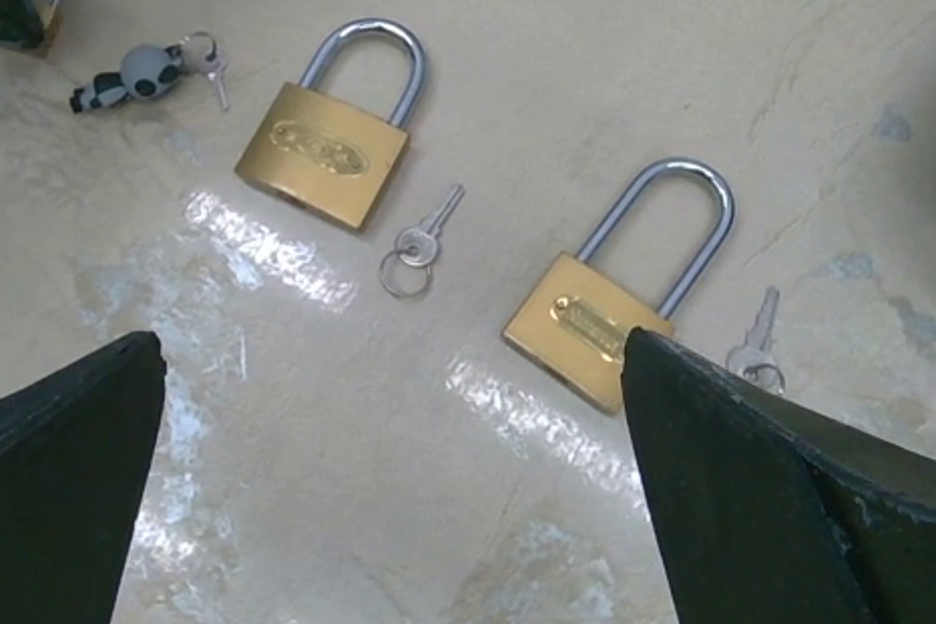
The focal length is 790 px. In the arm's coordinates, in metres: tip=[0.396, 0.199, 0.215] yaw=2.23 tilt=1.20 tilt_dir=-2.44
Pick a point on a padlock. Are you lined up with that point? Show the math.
Padlock: at (571, 326)
Where the gripper would land, going straight down: (446, 442)
Gap right in the image ≈ 0.054 m
Gap up in the image ≈ 0.045 m
Image right, in the arm's axes = (cos(yaw), sin(yaw)) = (cos(2.23), sin(2.23)) = (-0.612, 0.790)
Image up, in the arm's axes = (-sin(yaw), cos(yaw)) = (-0.790, -0.612)
Move = gap right × image right + gap up × image up = 0.054 × (-0.612, 0.790) + 0.045 × (-0.790, -0.612) = (-0.069, 0.015) m
Target = tip + move = (0.396, 0.199) + (-0.069, 0.015) = (0.327, 0.214) m
Distance to move = √((-0.069)² + 0.015²) = 0.071 m
Lined up (within 0.02 m)? 0.071 ≥ 0.02, so no
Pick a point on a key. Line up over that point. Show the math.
Key: at (418, 241)
Where the gripper would land, going straight down: (446, 442)
Gap right in the image ≈ -0.010 m
Gap up in the image ≈ 0.089 m
Image right, in the arm's axes = (cos(yaw), sin(yaw)) = (cos(2.23), sin(2.23)) = (-0.612, 0.790)
Image up, in the arm's axes = (-sin(yaw), cos(yaw)) = (-0.790, -0.612)
Move = gap right × image right + gap up × image up = -0.010 × (-0.612, 0.790) + 0.089 × (-0.790, -0.612) = (-0.064, -0.062) m
Target = tip + move = (0.396, 0.199) + (-0.064, -0.062) = (0.332, 0.137) m
Distance to move = √((-0.064)² + (-0.062)²) = 0.089 m
Lined up already (within 0.02 m)? 0.089 ≥ 0.02, so no
